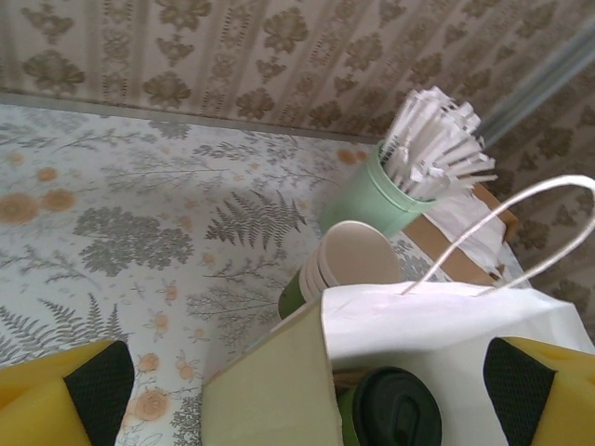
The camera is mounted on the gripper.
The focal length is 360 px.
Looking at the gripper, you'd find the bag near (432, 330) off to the right in this shot.
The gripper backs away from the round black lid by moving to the left.
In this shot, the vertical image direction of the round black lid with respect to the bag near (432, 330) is down.
